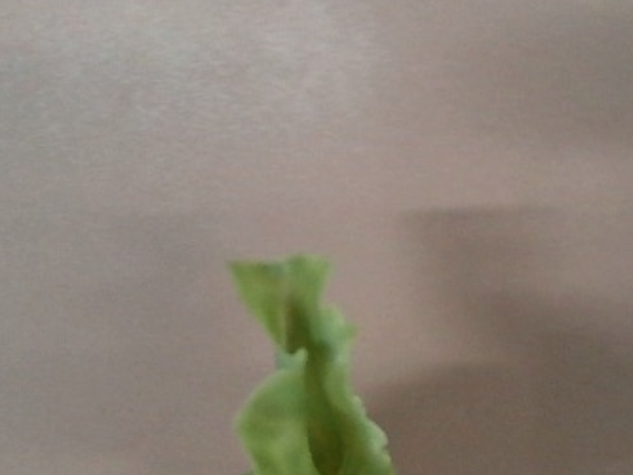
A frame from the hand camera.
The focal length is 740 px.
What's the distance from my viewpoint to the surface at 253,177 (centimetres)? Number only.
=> 22
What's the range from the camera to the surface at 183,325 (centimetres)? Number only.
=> 24
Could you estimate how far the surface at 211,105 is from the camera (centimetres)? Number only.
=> 22
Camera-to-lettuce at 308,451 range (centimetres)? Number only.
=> 13
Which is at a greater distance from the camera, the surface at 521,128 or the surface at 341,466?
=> surface at 521,128
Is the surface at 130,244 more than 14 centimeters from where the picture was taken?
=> Yes
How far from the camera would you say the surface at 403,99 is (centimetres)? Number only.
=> 21
